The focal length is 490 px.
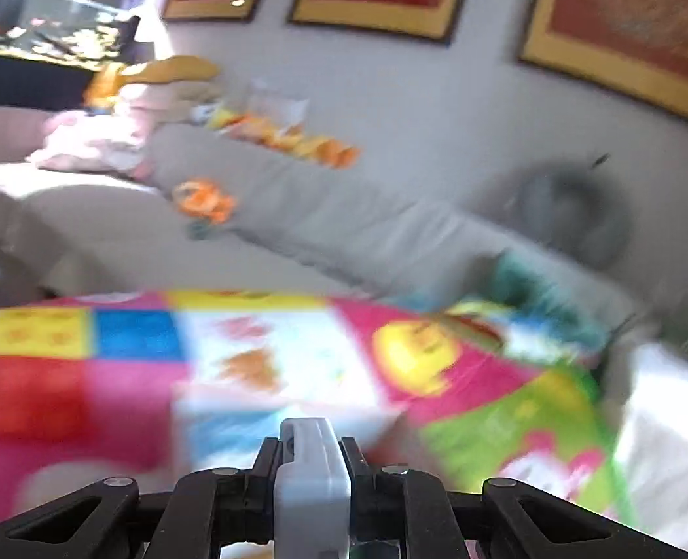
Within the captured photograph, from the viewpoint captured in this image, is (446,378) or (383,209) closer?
(446,378)

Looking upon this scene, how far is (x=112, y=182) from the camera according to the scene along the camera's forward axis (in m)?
1.533

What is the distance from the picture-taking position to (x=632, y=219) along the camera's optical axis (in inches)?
44.12

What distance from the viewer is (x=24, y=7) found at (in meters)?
1.619

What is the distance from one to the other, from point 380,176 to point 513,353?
98.7 centimetres

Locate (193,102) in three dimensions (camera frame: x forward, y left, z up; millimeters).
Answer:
(1762, 570, 702)

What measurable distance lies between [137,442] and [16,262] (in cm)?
114.5

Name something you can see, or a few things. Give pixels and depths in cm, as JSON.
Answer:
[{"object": "grey block", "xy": [312, 487], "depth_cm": 9.3}]

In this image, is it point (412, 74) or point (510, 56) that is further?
point (412, 74)

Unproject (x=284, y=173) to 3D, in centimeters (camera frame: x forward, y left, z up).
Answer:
(145.1, 17.6, 32.3)

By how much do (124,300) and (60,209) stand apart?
34.19 inches

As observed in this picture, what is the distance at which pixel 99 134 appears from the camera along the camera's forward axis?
1658 mm

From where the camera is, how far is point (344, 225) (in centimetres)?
132.5

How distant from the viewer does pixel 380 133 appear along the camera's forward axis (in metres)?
1.516

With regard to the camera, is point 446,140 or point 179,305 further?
point 446,140

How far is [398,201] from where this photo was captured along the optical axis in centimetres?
125.7

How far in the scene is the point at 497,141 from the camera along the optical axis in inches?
52.00

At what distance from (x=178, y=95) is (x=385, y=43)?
0.817 metres
